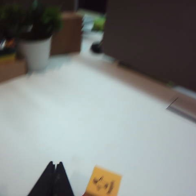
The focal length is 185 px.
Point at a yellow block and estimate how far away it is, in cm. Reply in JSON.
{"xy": [104, 183], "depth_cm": 30.0}
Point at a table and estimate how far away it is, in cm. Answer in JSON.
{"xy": [63, 123], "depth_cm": 55.4}
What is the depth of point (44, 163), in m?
0.442
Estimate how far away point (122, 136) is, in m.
0.516
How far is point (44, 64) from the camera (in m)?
0.808
